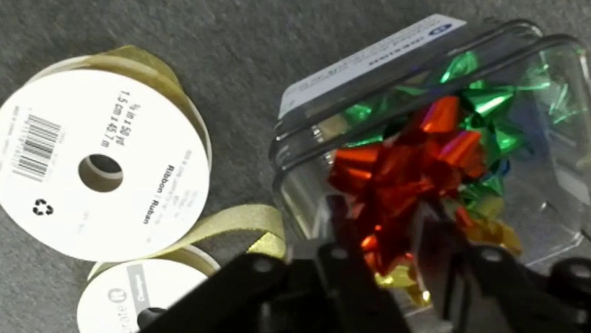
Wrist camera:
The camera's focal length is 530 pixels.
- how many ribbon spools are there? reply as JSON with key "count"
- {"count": 2}
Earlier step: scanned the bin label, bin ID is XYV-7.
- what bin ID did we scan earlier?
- XYV-7
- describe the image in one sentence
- Two spools of gold ribbon with white labels lie on a dark gray surface next to a clear plastic container of shiny red, green and gold gift bows, with a black gripper at the bottom.
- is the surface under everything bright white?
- No, it's dark gray.
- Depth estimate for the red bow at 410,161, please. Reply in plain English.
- The scene depth at the red bow at 410,161 is 168 mm.
